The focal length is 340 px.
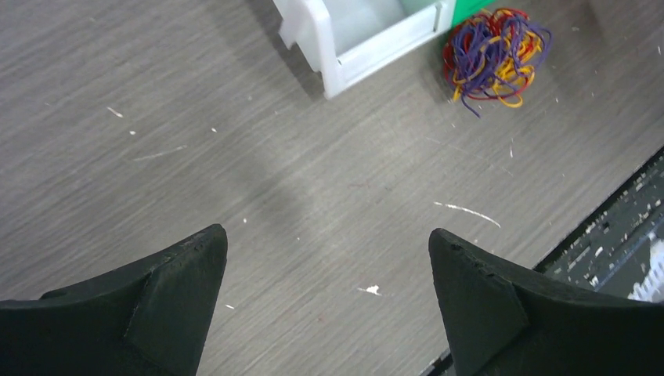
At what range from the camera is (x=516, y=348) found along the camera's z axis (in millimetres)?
78

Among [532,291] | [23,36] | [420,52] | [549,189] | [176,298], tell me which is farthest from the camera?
[549,189]

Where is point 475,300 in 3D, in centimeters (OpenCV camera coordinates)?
(4.3, 3.3, 10.0)

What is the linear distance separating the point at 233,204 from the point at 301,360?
14.5 cm

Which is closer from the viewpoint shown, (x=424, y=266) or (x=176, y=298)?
(x=176, y=298)

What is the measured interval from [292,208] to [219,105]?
9.8cm

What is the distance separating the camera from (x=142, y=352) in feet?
0.271

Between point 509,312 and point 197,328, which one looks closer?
point 509,312

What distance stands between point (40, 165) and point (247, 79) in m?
0.154

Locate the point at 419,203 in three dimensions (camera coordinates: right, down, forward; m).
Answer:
(0.080, 0.012, 0.308)

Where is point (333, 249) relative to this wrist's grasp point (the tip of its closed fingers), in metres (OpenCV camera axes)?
(0.004, 0.033, 0.139)

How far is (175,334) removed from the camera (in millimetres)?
100

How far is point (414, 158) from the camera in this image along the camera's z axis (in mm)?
304

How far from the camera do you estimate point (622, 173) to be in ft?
1.235

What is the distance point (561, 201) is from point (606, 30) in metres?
0.189

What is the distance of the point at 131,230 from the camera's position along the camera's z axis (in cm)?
24.5

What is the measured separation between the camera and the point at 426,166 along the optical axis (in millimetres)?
308

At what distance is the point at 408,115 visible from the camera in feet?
0.984

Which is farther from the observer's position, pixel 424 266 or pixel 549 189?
pixel 549 189

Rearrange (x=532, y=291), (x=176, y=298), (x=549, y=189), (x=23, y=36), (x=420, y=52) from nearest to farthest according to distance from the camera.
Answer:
(x=532, y=291)
(x=176, y=298)
(x=23, y=36)
(x=420, y=52)
(x=549, y=189)

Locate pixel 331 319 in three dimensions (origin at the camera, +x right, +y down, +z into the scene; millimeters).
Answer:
(0, 112, 291)

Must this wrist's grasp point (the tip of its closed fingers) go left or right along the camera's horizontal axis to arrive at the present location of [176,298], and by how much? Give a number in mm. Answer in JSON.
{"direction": "left", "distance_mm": 44}

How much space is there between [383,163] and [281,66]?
0.116m

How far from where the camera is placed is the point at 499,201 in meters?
0.332

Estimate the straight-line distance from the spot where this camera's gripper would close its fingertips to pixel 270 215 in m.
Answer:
0.131

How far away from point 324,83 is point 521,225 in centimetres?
24.9

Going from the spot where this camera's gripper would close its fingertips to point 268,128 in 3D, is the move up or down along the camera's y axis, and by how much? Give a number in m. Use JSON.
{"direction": "up", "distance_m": 0.067}
